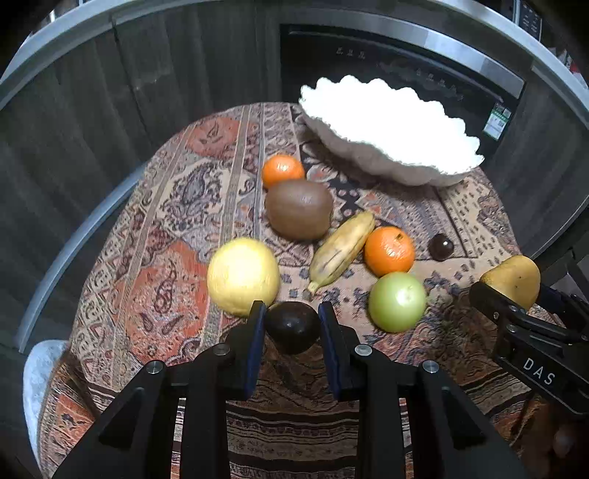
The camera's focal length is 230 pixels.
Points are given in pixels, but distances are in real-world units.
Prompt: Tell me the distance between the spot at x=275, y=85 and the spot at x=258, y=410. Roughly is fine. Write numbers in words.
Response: seventy-two centimetres

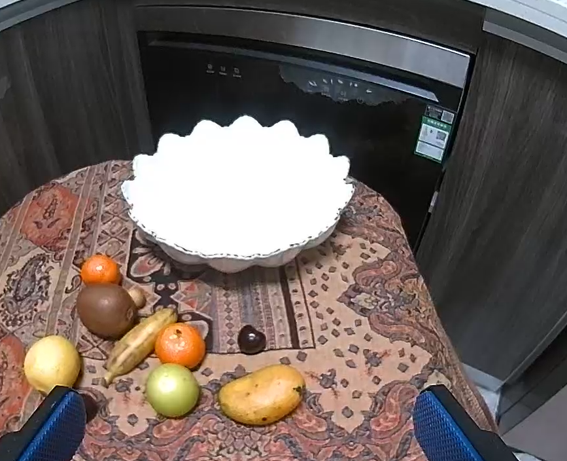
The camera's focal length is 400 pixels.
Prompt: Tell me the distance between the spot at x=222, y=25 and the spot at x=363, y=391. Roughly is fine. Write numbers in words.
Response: fifty-eight centimetres

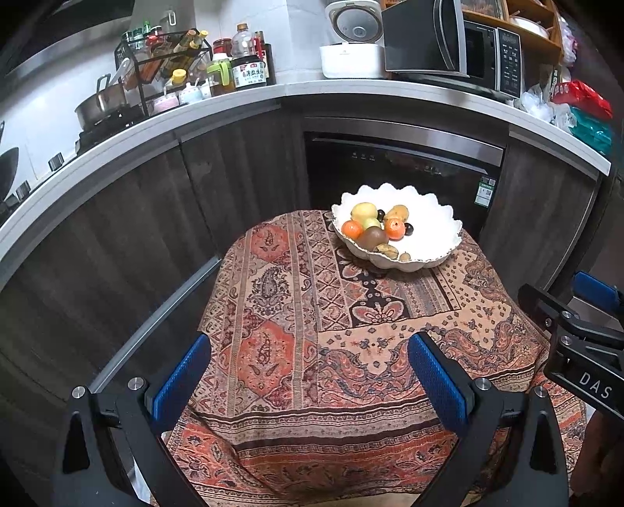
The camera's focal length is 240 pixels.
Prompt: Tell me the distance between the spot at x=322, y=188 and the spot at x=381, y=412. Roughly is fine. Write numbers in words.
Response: seventy centimetres

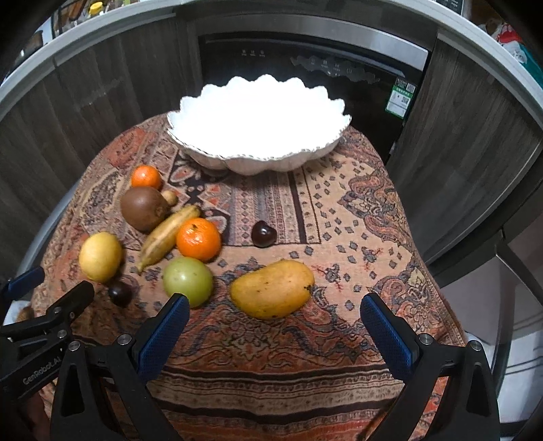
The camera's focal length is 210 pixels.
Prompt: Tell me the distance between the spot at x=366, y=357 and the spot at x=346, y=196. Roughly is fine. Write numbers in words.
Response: twenty centimetres

